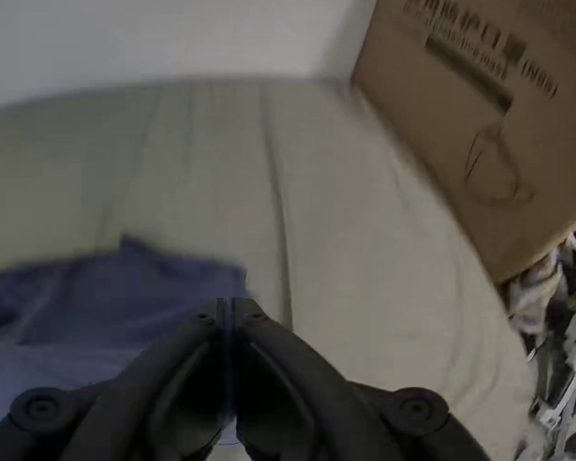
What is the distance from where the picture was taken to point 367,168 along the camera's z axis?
39.0 centimetres

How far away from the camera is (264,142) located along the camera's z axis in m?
0.360

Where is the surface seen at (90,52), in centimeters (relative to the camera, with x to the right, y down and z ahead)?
(-37.2, -34.3, 32.8)

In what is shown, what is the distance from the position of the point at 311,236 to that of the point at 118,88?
16.55 inches

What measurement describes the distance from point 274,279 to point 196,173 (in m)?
0.158

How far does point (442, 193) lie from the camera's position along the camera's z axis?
41.7 centimetres

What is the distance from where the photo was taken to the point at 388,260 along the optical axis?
0.309m

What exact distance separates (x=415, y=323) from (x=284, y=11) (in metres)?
0.583

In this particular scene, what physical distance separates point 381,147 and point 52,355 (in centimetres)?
52.7

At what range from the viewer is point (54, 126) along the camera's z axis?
0.276 metres

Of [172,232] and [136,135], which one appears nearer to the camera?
[172,232]

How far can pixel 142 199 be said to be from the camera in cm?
26.2

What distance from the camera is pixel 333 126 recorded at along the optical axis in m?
0.428

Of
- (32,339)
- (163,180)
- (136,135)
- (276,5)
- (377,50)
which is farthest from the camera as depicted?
(377,50)

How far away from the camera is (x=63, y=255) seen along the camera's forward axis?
0.658 feet

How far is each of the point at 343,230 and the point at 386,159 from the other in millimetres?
186

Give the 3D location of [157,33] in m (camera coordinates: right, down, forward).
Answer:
(-0.235, -0.377, 0.364)

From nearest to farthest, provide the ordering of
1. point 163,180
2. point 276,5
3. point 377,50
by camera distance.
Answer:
point 163,180 → point 276,5 → point 377,50

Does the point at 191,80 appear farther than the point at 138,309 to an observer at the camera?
Yes

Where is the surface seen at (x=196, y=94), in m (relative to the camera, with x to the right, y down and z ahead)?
(-0.151, -0.232, 0.391)

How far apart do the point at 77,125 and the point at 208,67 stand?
0.308 metres

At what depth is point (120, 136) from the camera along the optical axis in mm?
301

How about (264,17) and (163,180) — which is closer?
(163,180)
